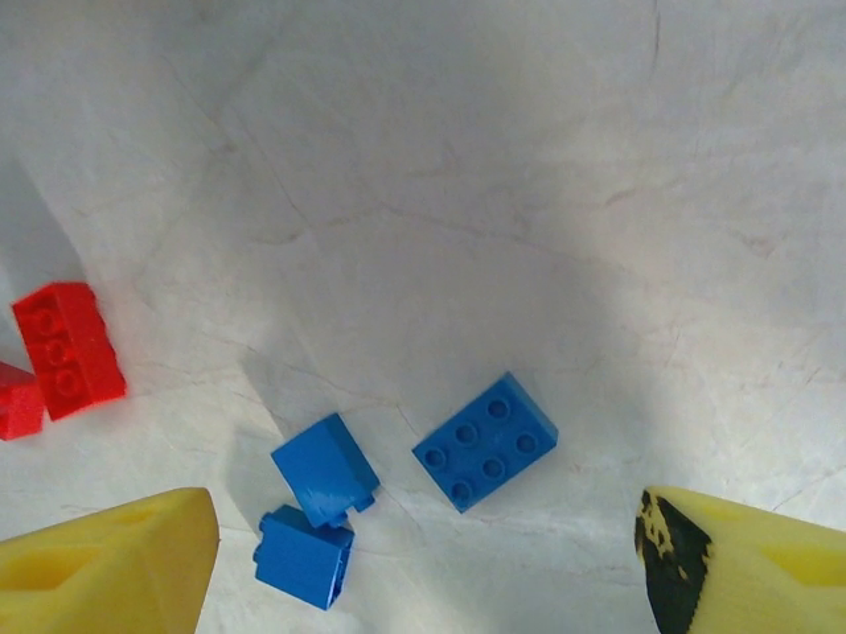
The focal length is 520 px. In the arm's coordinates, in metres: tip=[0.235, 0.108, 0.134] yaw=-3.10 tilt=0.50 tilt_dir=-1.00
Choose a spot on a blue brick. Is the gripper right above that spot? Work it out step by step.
Blue brick: at (500, 435)
Going straight down, the gripper lands at: (499, 405)
Gap right in the picture ≈ 0.000 m
Gap up in the picture ≈ -0.012 m
Picture right, in the arm's axes = (cos(yaw), sin(yaw)) = (cos(-3.10), sin(-3.10)) = (-0.999, -0.042)
Picture up, in the arm's axes = (-sin(yaw), cos(yaw)) = (0.042, -0.999)
Move = gap right × picture right + gap up × picture up = 0.000 × (-0.999, -0.042) + (-0.012) × (0.042, -0.999) = (-0.001, 0.012) m
Target = tip + move = (0.235, 0.108) + (-0.001, 0.012) = (0.234, 0.120) m
Distance to move = √((-0.001)² + 0.012²) = 0.012 m
Lined up (within 0.02 m)? 0.012 < 0.02, so yes
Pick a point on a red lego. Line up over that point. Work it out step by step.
Red lego: at (60, 322)
Going straight down, the gripper lands at: (499, 405)
Gap right in the picture ≈ -0.217 m
Gap up in the picture ≈ 0.030 m
Picture right, in the arm's axes = (cos(yaw), sin(yaw)) = (cos(-3.10), sin(-3.10)) = (-0.999, -0.042)
Picture up, in the arm's axes = (-sin(yaw), cos(yaw)) = (0.042, -0.999)
Move = gap right × picture right + gap up × picture up = -0.217 × (-0.999, -0.042) + 0.030 × (0.042, -0.999) = (0.218, -0.021) m
Target = tip + move = (0.235, 0.108) + (0.218, -0.021) = (0.453, 0.087) m
Distance to move = √(0.218² + (-0.021)²) = 0.219 m
Lined up before moving (within 0.02 m)? 0.219 ≥ 0.02, so no
